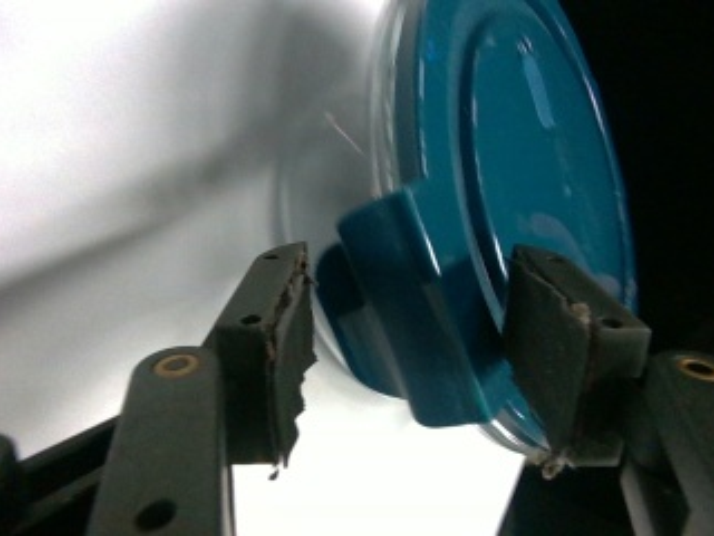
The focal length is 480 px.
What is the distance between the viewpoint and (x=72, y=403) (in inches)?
4.07

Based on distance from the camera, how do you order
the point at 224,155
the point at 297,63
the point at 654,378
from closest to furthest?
1. the point at 654,378
2. the point at 224,155
3. the point at 297,63

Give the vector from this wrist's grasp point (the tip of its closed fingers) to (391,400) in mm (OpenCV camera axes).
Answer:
(1, 43, 66)

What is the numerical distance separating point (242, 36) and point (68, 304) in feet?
0.32

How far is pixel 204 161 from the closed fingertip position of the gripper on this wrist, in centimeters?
7.0

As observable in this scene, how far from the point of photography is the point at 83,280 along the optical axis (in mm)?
109

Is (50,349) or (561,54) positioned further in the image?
(561,54)

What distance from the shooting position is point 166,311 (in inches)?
4.79

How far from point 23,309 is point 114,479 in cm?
7.1

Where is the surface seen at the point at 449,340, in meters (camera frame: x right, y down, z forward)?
(0.017, 0.013, 0.088)

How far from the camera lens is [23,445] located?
9.6cm

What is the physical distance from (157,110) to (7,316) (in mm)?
62

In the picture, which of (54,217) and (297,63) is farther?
(297,63)

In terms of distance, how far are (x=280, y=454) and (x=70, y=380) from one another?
0.189 ft

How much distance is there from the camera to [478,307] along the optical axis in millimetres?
92

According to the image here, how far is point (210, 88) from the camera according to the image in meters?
0.14

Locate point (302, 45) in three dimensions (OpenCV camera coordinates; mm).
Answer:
(-20, -80, 173)

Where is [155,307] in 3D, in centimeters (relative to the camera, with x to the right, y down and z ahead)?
(-5.0, 1.0, 12.0)

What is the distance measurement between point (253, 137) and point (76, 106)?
5.0 cm

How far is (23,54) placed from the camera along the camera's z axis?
0.349ft

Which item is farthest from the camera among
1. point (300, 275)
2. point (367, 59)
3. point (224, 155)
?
point (367, 59)

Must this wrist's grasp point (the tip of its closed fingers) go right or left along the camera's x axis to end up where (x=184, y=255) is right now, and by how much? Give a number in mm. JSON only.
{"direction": "left", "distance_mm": 57}

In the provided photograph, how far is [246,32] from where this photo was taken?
154mm

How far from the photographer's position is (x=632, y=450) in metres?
0.07

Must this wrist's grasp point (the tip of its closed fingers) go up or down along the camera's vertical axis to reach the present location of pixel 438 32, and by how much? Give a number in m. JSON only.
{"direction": "up", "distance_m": 0.054}

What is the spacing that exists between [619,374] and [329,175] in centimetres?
12.4

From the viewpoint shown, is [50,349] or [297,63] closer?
[50,349]
